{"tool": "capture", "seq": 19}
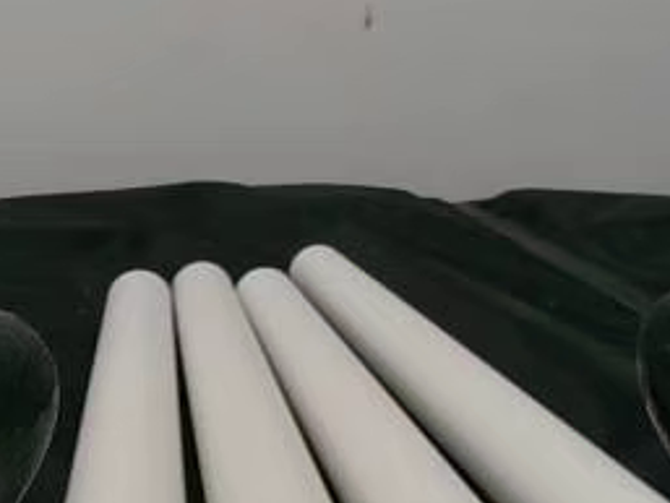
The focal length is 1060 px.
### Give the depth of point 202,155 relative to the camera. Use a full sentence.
Point 202,155 has a depth from the camera of 613mm.

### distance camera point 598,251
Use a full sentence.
Relative to the camera, point 598,251 sits at a depth of 561mm.

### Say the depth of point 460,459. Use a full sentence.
Looking through the camera, point 460,459 is about 277mm away.

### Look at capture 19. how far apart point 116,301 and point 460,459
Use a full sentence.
The segment joining point 116,301 and point 460,459 has a length of 157mm.

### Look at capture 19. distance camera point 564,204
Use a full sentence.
Point 564,204 lies at roughly 624mm from the camera.

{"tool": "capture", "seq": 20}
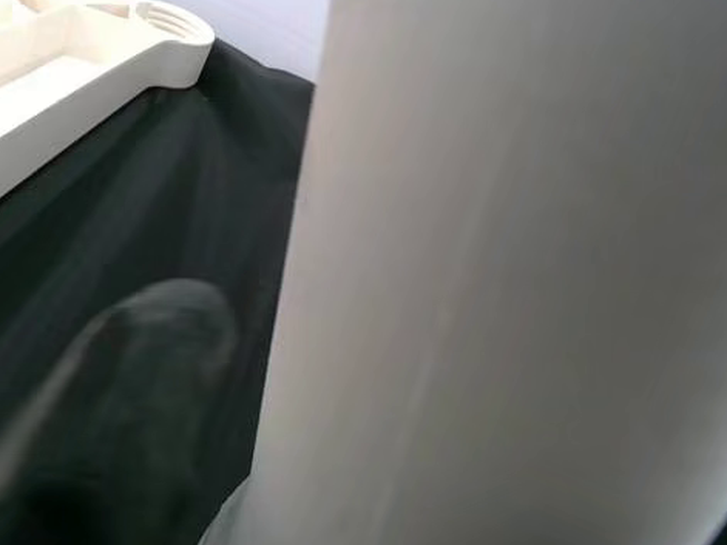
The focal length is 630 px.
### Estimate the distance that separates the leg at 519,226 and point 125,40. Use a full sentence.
The 3D distance between the leg at 519,226 and point 125,40 comes to 409mm.

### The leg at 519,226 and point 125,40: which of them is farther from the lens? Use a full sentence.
Checking the leg at 519,226 against point 125,40, the farther from the camera turns out to be point 125,40.

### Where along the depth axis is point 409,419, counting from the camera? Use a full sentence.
The distance between the camera and point 409,419 comes out to 93mm.

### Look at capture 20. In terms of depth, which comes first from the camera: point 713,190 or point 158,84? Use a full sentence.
Out of point 713,190 and point 158,84, closest to the camera is point 713,190.

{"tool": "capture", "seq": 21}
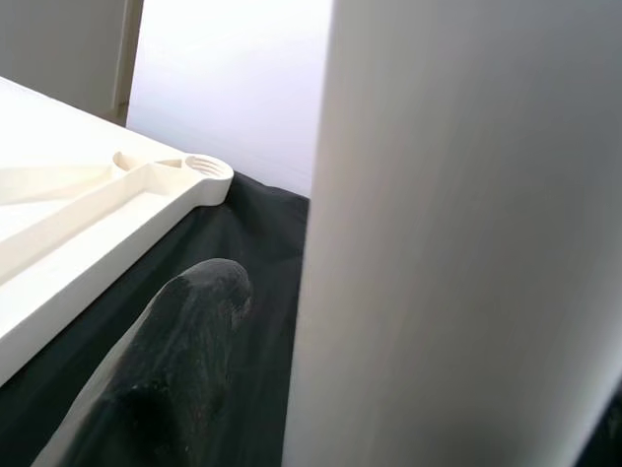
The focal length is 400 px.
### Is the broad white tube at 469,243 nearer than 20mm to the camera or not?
No

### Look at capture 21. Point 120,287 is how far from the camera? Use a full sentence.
Point 120,287 is at a depth of 300mm.

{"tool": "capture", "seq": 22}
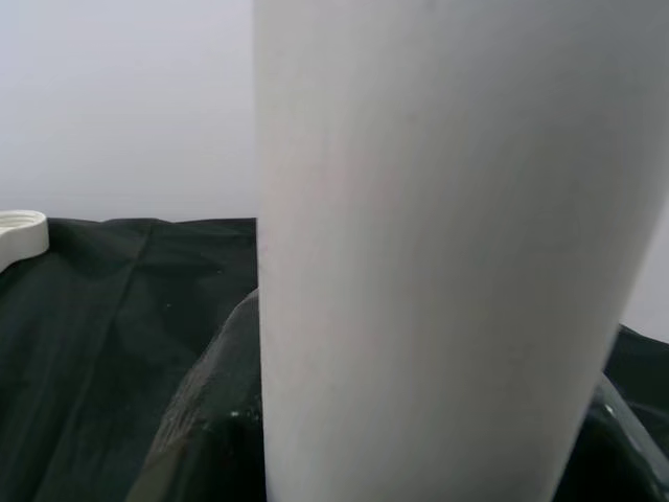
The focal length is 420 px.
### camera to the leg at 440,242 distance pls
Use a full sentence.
The leg at 440,242 lies at roughly 48mm from the camera.

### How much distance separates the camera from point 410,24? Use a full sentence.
Looking through the camera, point 410,24 is about 42mm away.

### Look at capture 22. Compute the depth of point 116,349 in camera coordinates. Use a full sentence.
From where the picture was taken, point 116,349 is about 356mm away.

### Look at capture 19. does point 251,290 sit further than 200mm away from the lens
Yes

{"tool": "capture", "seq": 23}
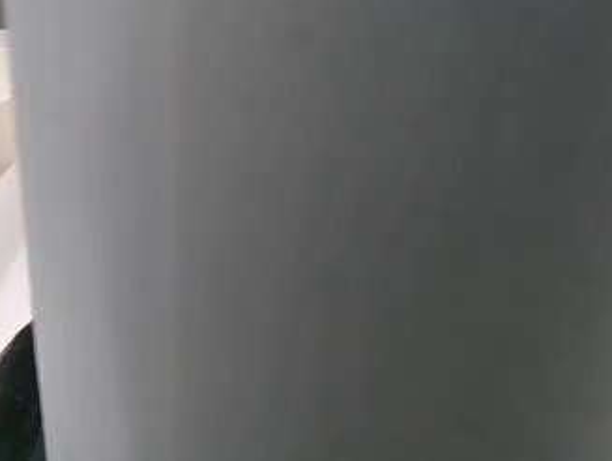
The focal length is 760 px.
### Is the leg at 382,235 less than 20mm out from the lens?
No

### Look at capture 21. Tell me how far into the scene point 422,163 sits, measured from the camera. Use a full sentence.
The distance between the lens and point 422,163 is 46mm.

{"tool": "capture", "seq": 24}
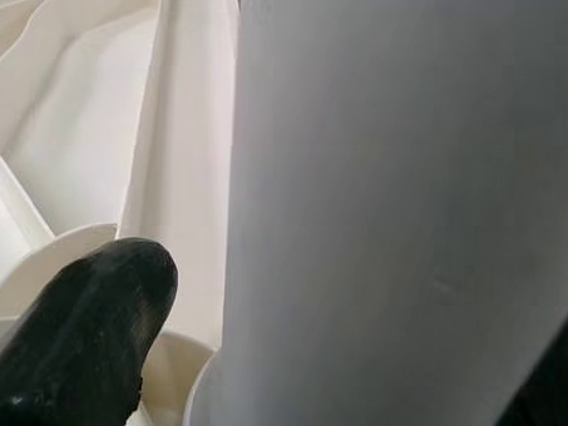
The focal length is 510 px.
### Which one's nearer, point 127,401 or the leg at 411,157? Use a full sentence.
Between the leg at 411,157 and point 127,401, the nearer to the camera turns out to be the leg at 411,157.

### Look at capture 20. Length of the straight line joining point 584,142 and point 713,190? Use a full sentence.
The real-world distance between point 584,142 and point 713,190 is approximately 14mm.

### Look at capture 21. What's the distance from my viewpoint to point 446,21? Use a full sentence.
The distance between the lens and point 446,21 is 41mm.

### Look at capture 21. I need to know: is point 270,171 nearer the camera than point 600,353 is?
No

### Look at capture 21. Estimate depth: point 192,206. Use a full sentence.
The scene depth at point 192,206 is 434mm.

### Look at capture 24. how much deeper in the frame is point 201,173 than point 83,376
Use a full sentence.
Behind point 83,376, at a greater camera distance, sits point 201,173, by 180mm.

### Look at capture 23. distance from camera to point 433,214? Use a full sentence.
Seen from the camera, point 433,214 lies at a depth of 51mm.

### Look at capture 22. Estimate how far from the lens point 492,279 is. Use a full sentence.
The picture puts point 492,279 at a depth of 49mm.

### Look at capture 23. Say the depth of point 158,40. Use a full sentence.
The z-distance from the camera to point 158,40 is 48mm.

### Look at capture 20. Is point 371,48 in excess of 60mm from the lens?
Yes

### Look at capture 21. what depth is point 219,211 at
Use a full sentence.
Seen from the camera, point 219,211 lies at a depth of 471mm.

